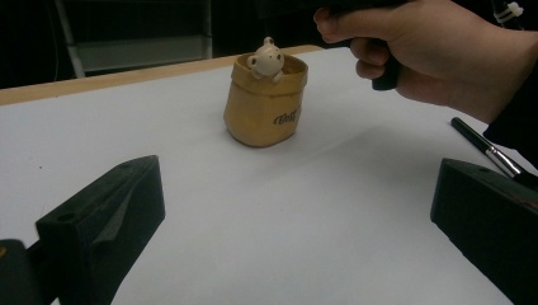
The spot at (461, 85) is 10 centimetres above the tabletop.
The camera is 17 centimetres above the tabletop.
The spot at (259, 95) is 6 centimetres above the tabletop.
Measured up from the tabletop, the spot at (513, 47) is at 13 centimetres.
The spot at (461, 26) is 14 centimetres above the tabletop.
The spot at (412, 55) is 12 centimetres above the tabletop.
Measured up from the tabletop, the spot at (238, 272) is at 0 centimetres.
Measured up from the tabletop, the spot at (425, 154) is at 0 centimetres.
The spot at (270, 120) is 3 centimetres above the tabletop.
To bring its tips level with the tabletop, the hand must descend 10 centimetres.
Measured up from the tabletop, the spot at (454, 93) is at 9 centimetres.
